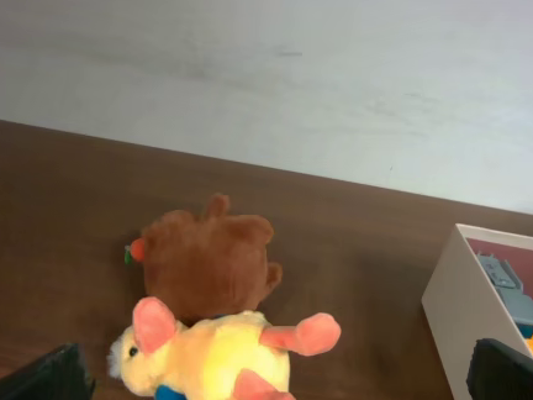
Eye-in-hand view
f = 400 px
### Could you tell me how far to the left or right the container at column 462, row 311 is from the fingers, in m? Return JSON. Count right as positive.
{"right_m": 0.146}

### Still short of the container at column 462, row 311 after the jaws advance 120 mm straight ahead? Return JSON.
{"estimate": true}

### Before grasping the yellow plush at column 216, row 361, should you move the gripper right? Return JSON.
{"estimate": false}

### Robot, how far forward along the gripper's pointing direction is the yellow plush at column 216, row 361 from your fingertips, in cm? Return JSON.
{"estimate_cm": 9.3}

